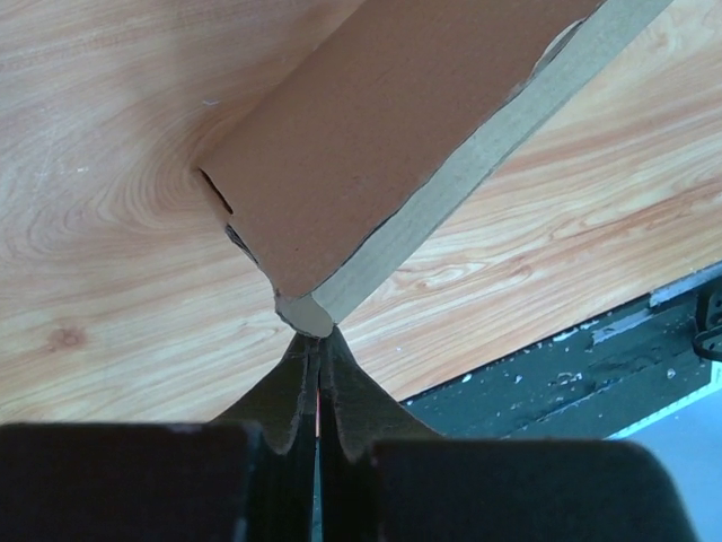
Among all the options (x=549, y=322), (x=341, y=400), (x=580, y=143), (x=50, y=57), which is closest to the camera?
(x=341, y=400)

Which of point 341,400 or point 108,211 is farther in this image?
point 108,211

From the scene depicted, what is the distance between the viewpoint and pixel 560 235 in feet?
1.033

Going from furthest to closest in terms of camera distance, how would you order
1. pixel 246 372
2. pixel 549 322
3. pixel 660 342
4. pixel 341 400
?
1. pixel 660 342
2. pixel 549 322
3. pixel 246 372
4. pixel 341 400

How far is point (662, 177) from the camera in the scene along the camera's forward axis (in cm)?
33.4

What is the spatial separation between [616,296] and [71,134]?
1.147ft

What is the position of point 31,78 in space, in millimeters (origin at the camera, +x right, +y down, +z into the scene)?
(-126, -74, 176)

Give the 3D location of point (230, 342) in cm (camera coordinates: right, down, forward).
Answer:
(-6.8, 3.7, 24.9)

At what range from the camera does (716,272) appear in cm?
39.4

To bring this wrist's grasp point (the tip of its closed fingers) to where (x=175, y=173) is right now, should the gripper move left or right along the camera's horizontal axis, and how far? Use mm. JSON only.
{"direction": "left", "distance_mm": 69}

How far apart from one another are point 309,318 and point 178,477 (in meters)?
0.080

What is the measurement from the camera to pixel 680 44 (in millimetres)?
299

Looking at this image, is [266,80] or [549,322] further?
[549,322]

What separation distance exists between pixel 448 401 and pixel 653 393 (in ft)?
0.647

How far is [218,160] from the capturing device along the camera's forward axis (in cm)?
20.4

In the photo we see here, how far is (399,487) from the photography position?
0.031m

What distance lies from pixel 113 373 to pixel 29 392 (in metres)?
0.037

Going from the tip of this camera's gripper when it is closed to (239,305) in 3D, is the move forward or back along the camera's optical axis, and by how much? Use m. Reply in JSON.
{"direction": "forward", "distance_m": 0.095}

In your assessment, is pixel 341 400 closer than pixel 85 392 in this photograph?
Yes

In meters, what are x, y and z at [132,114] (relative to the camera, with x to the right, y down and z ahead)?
(-0.095, -0.065, 0.195)

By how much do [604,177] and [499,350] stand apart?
12.6 cm

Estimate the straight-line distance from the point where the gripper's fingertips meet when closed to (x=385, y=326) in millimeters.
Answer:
140

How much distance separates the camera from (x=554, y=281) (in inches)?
12.88

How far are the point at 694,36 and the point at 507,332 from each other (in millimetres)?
206

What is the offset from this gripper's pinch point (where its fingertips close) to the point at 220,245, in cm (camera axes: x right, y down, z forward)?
(-5.4, -3.1, 8.1)

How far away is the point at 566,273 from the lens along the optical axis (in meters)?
0.329

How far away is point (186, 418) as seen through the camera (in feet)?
0.835
